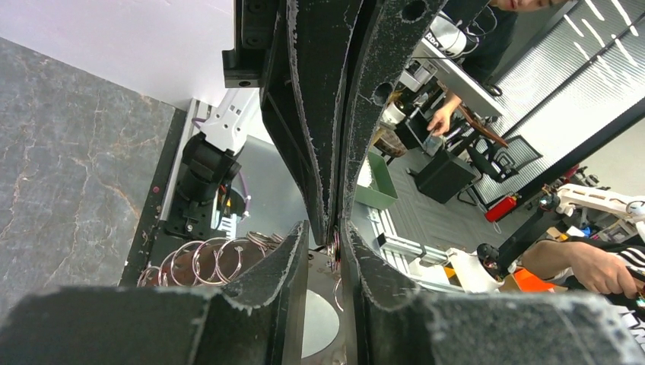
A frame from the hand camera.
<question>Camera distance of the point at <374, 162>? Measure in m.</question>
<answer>Depth: 1.036 m.</answer>
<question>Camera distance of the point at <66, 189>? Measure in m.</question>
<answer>Depth: 0.476 m.</answer>
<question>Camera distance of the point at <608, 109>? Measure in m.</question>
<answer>Depth: 3.512 m.</answer>
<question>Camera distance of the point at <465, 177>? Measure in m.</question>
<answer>Depth: 3.203 m.</answer>
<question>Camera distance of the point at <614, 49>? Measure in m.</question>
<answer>Depth: 3.634 m.</answer>
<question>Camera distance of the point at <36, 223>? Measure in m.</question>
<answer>Depth: 0.423 m.</answer>
